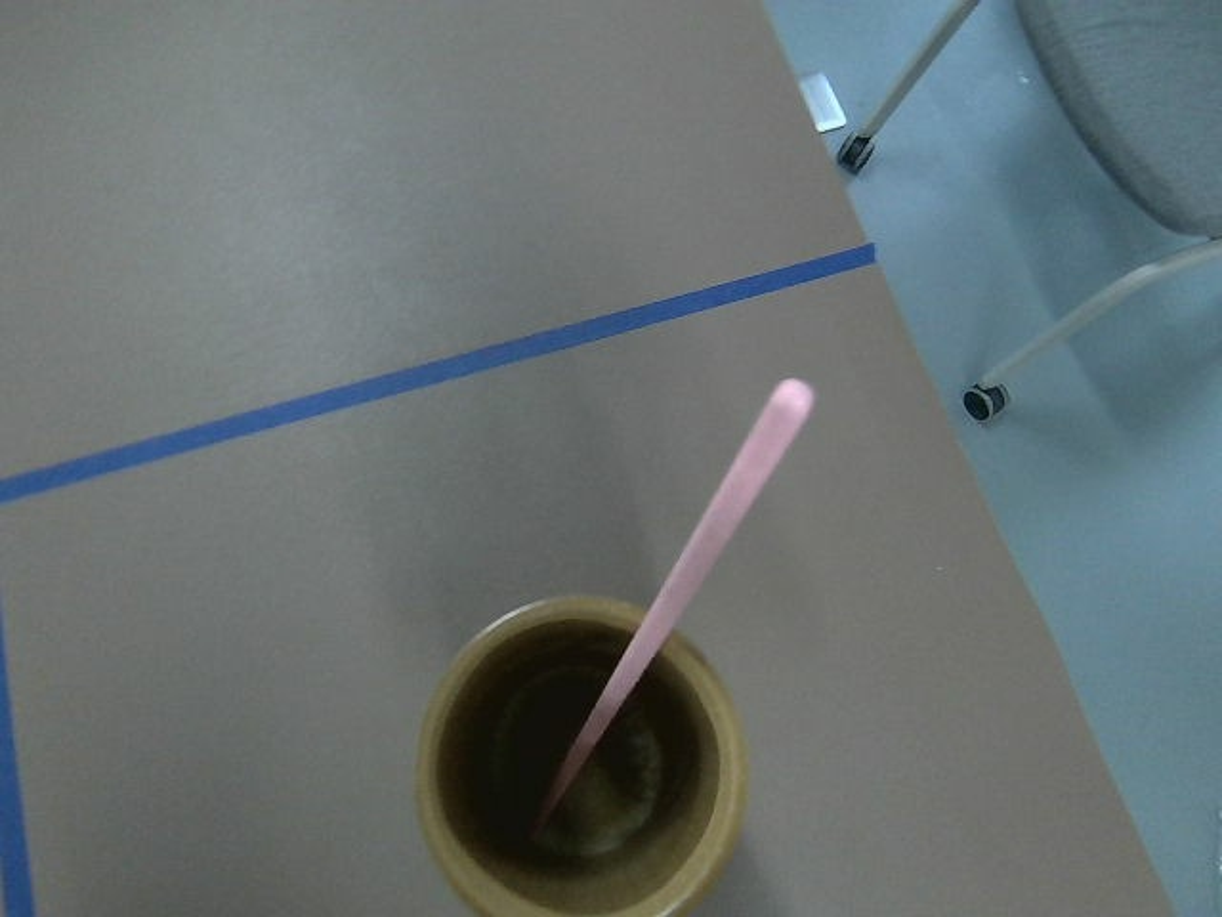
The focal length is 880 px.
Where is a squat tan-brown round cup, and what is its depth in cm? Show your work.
Position in the image: (556, 616)
Edges: (419, 757), (743, 757)
Span in pixels = 743 - 419 = 324 px
Actual span: about 8.1 cm
Depth = focal length * actual span / span in pixels = 880 * 8.1 / 324 = 22.0 cm
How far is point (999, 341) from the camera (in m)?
1.34
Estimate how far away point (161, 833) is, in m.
0.33
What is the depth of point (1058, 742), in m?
0.35
